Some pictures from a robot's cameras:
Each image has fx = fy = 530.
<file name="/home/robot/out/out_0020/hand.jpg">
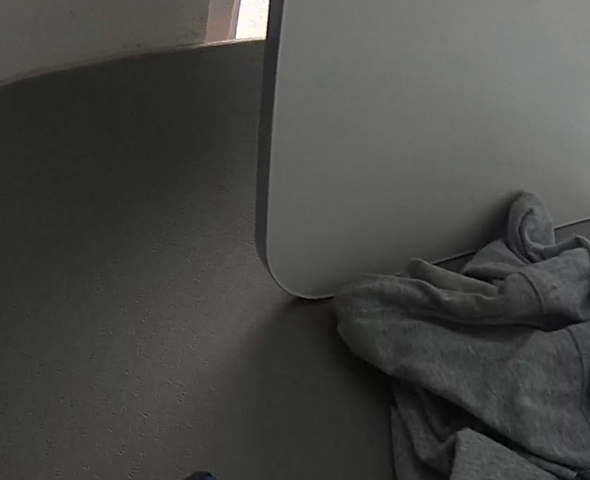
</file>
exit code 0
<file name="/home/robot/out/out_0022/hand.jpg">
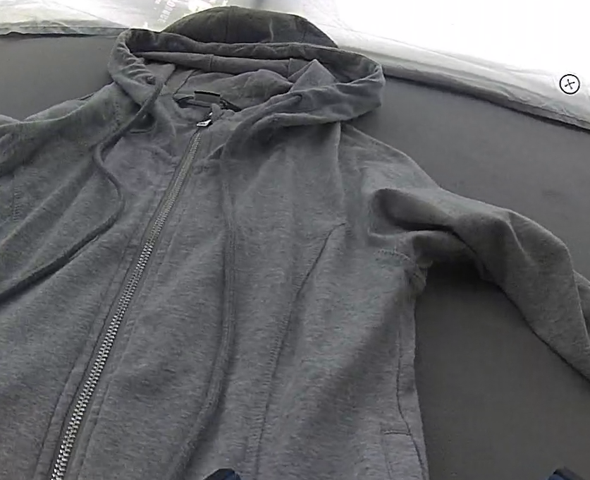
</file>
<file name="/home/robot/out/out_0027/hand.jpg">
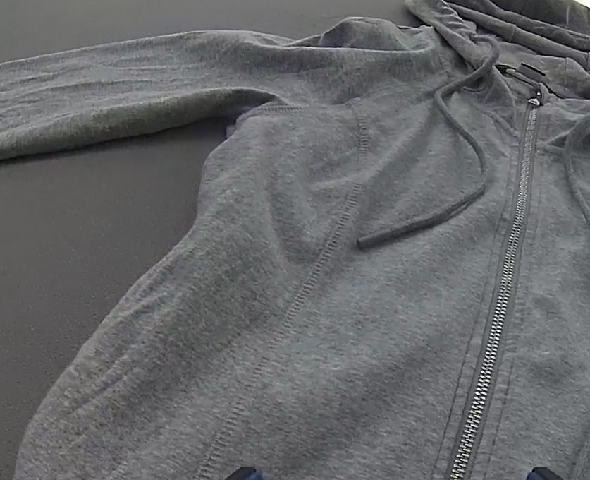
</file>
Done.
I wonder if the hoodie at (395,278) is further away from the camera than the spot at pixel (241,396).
Yes
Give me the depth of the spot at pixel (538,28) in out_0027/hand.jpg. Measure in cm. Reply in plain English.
The depth of the spot at pixel (538,28) in out_0027/hand.jpg is 48.0 centimetres.
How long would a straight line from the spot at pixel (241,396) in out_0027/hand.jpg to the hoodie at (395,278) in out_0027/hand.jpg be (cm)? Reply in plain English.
Measured in 3D, the distance from the spot at pixel (241,396) in out_0027/hand.jpg to the hoodie at (395,278) in out_0027/hand.jpg is 9.9 centimetres.
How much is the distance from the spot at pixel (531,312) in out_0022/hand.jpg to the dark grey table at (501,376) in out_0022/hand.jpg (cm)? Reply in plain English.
The spot at pixel (531,312) in out_0022/hand.jpg and the dark grey table at (501,376) in out_0022/hand.jpg are 5.8 centimetres apart.
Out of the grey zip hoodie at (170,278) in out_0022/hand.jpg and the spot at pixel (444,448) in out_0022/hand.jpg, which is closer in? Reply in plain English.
Of the spot at pixel (444,448) in out_0022/hand.jpg and the grey zip hoodie at (170,278) in out_0022/hand.jpg, the one nearer the lens is the spot at pixel (444,448) in out_0022/hand.jpg.
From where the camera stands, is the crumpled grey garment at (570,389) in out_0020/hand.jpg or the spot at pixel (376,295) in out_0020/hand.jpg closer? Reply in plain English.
Between the crumpled grey garment at (570,389) in out_0020/hand.jpg and the spot at pixel (376,295) in out_0020/hand.jpg, the one closer to the camera is the crumpled grey garment at (570,389) in out_0020/hand.jpg.
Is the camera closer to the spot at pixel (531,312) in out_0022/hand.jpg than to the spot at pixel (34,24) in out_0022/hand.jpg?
Yes
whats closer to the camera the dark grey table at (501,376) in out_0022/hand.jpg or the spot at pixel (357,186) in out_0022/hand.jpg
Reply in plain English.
Weighing the dark grey table at (501,376) in out_0022/hand.jpg against the spot at pixel (357,186) in out_0022/hand.jpg for camera distance, the nearer is the dark grey table at (501,376) in out_0022/hand.jpg.
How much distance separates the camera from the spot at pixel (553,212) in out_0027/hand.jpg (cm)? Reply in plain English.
The photo places the spot at pixel (553,212) in out_0027/hand.jpg at a depth of 31.2 centimetres.
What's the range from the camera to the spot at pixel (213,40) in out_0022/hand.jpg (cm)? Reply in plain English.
The z-distance from the camera to the spot at pixel (213,40) in out_0022/hand.jpg is 55.7 centimetres.
